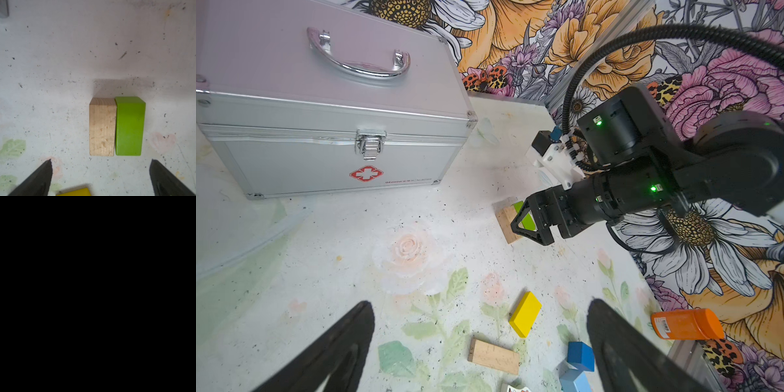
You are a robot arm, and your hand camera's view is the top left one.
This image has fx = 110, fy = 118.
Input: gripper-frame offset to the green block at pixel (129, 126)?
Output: 3.2 cm to the right, 1.4 cm up, 3.3 cm forward
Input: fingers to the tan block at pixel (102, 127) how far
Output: 3.7 cm
